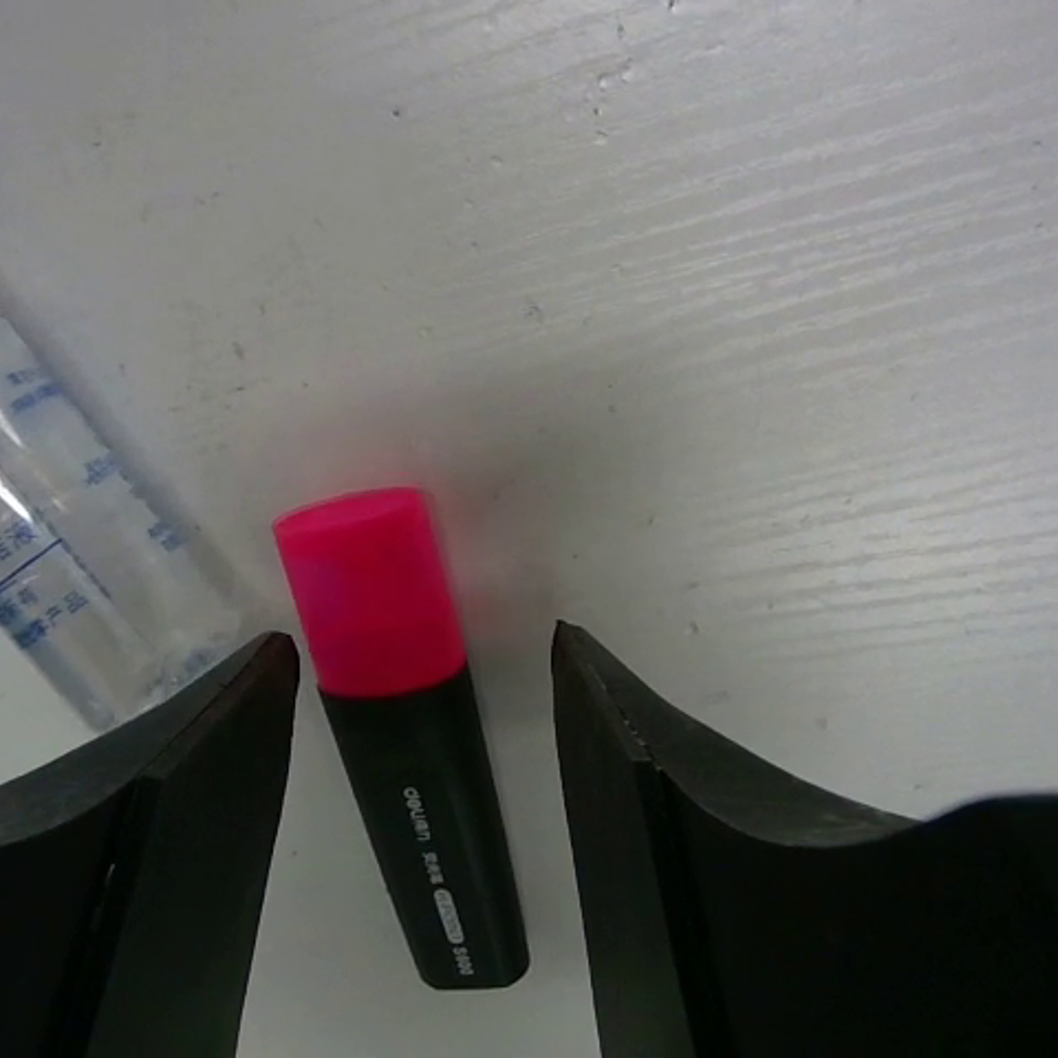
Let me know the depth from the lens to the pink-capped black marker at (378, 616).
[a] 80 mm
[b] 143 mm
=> [b] 143 mm
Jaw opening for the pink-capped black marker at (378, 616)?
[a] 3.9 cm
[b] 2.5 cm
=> [b] 2.5 cm
